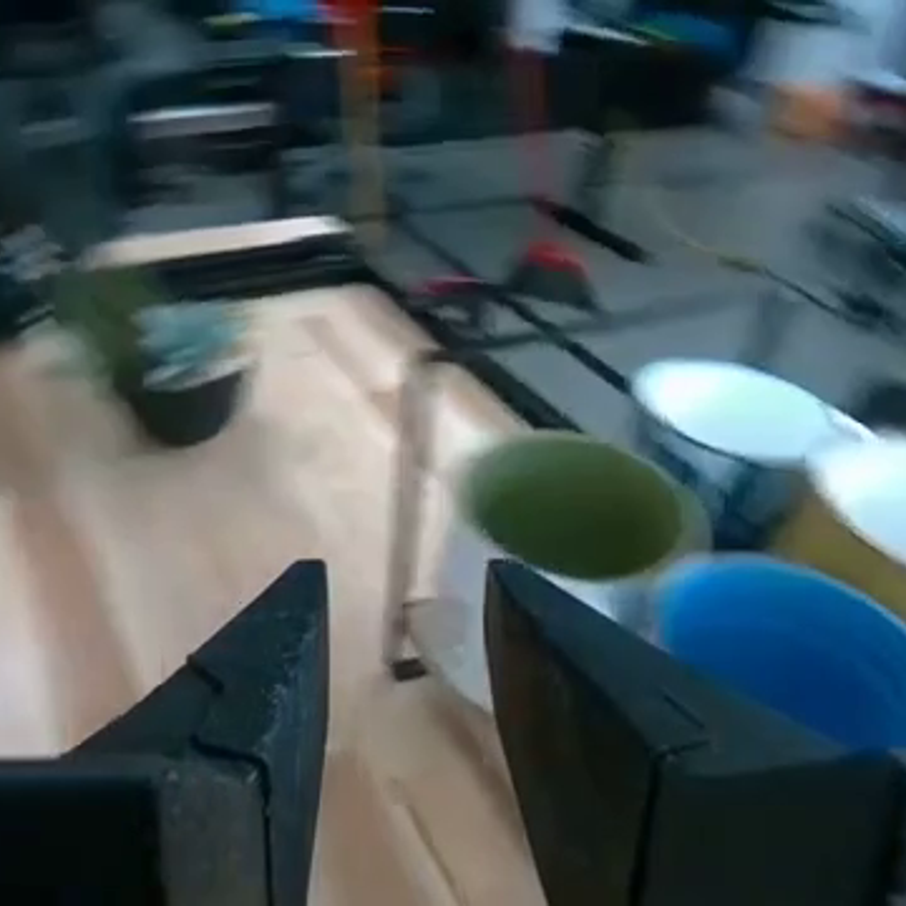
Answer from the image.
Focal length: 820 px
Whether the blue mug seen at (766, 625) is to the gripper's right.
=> Yes
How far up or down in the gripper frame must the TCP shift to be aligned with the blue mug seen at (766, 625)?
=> 9.4 cm down
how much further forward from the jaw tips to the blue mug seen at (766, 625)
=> 14.1 cm
